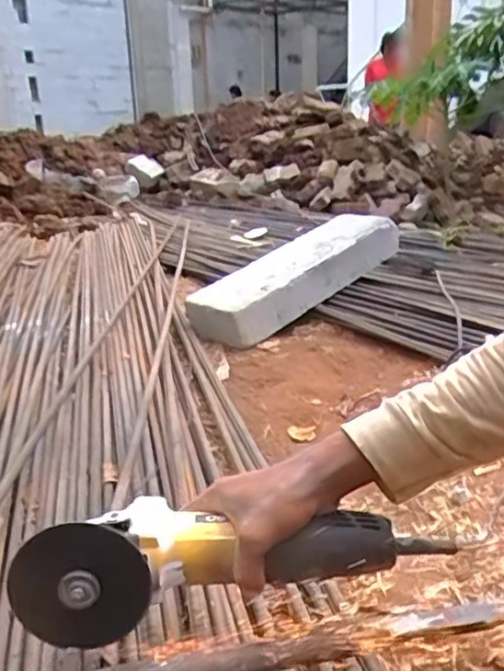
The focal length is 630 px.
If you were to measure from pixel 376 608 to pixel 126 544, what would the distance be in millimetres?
290

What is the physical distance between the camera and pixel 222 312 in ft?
4.692

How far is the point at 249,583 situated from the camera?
0.482 meters

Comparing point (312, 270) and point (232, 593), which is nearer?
point (232, 593)

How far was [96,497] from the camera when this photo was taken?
78.1 centimetres

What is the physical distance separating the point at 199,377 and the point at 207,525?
27.16 inches

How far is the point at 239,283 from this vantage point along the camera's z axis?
145.3 cm

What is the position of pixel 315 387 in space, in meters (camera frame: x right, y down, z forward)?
(0.123, 0.100, 1.204)

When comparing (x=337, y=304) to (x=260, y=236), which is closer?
(x=337, y=304)

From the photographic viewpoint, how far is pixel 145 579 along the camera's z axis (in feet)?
1.597

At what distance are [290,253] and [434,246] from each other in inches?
33.01

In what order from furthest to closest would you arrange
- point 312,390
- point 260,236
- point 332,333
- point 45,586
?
1. point 260,236
2. point 332,333
3. point 312,390
4. point 45,586

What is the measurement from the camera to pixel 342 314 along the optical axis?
1.539m

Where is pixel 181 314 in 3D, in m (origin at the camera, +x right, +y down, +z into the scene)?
(-0.182, -0.054, 1.632)

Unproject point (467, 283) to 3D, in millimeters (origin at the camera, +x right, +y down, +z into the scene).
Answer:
(656, -158, 1894)

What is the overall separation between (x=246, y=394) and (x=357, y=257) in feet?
1.972

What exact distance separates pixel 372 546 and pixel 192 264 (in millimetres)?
1653

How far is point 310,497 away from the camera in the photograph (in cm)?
48.8

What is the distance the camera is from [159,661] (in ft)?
1.585

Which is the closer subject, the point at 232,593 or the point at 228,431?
the point at 232,593

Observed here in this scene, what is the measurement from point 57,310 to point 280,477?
4.361ft

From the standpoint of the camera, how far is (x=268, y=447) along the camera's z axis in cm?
98.0

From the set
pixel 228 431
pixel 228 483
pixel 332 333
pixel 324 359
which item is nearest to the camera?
pixel 228 483
